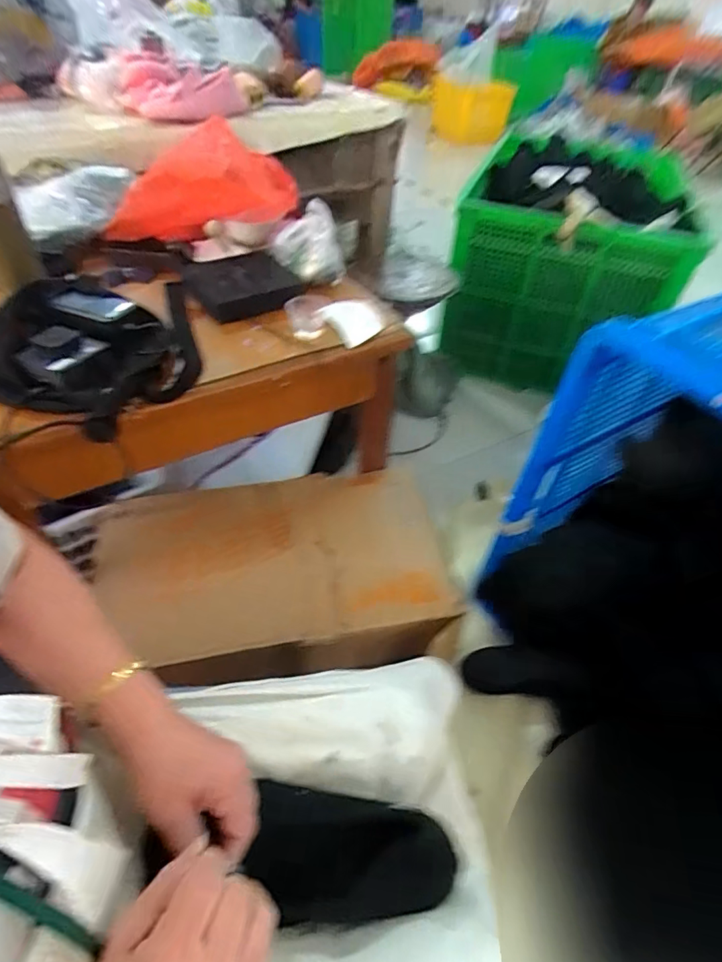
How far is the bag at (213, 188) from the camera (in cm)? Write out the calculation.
Opposite edges: (102, 234), (298, 191)
Physical size ≈ 34.1 cm
Size in pixels = √((298 - 102)² + (234 - 191)²) = 201 px
Focal length ≈ 490 px
Depth = focal length × physical size / size in pixels = 490 × 34.1 / 201 = 83.1 cm
